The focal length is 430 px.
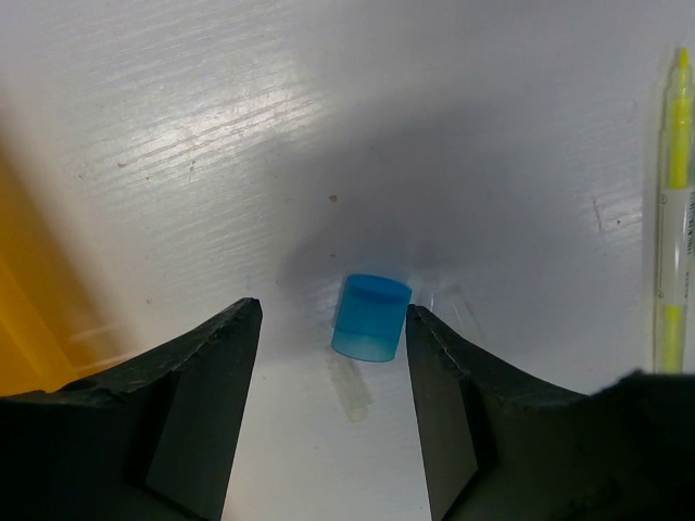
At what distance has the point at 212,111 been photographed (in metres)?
0.148

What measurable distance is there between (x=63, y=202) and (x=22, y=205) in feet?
0.053

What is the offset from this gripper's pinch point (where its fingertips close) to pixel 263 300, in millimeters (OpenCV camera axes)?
(-29, -2, 27)

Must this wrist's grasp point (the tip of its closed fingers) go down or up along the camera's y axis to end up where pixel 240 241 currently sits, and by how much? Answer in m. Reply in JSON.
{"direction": "up", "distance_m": 0.026}

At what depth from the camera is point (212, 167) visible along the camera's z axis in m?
0.156

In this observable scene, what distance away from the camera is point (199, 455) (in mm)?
94

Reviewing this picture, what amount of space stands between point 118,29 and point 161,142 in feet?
0.122

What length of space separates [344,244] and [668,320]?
141mm

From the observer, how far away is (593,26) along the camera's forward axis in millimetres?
138

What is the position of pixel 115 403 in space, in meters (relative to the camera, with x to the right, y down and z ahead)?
(-0.034, 0.020, 0.062)

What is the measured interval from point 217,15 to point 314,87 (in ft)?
0.124

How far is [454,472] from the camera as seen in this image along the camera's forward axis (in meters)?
0.082

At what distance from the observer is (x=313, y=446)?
0.676 ft

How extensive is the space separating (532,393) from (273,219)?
0.381 feet

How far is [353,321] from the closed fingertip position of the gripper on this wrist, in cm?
2.0

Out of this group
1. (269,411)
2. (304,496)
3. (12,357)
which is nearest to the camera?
(12,357)

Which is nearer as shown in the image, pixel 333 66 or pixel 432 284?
pixel 333 66

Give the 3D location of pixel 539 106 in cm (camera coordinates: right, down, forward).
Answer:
(6.7, -5.5, 14.7)

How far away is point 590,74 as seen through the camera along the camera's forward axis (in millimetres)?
143

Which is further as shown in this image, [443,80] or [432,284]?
[432,284]

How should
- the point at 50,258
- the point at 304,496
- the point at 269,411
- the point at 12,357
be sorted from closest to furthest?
the point at 12,357 < the point at 50,258 < the point at 269,411 < the point at 304,496

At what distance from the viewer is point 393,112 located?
0.486ft

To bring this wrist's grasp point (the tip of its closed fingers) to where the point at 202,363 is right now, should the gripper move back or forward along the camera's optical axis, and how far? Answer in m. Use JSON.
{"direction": "back", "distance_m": 0.054}

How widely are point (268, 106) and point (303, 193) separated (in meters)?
0.033

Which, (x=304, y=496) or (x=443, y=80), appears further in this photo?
(x=304, y=496)

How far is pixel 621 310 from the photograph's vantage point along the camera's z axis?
0.583 ft

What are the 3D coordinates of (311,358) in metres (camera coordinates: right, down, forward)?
(-0.016, 0.041, 0.187)
